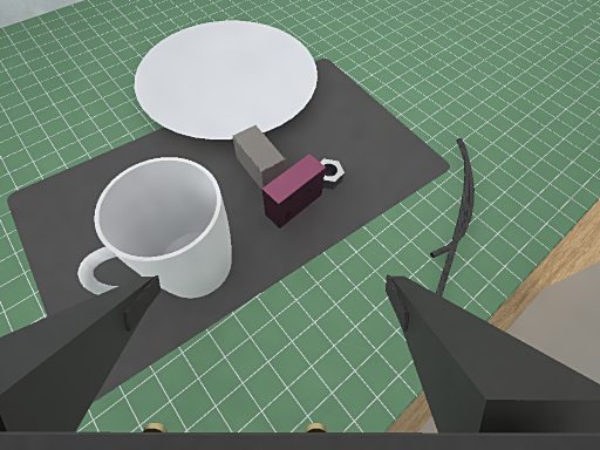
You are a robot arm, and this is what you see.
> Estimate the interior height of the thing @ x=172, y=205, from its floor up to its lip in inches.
About 4.5in.
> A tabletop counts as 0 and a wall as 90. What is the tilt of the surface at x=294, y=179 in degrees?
About 0 deg.
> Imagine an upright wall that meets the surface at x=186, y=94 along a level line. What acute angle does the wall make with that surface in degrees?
About 89 deg.
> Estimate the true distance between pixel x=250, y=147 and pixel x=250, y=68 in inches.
About 7.8in.
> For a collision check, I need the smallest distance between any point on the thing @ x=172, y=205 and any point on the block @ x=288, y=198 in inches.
About 2.0in.
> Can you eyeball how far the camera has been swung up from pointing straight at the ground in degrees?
About 29 deg.
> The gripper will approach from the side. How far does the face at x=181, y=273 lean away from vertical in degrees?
About 2 deg.
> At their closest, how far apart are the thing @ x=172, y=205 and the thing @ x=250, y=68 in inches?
About 4.7in.
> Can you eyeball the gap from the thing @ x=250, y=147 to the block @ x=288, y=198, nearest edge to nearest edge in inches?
About 0.8in.
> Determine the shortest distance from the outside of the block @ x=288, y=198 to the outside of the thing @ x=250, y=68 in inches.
About 3.4in.
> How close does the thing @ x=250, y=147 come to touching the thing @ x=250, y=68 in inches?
About 0.2in.
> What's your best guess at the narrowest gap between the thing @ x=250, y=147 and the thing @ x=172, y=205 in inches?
About 2.8in.
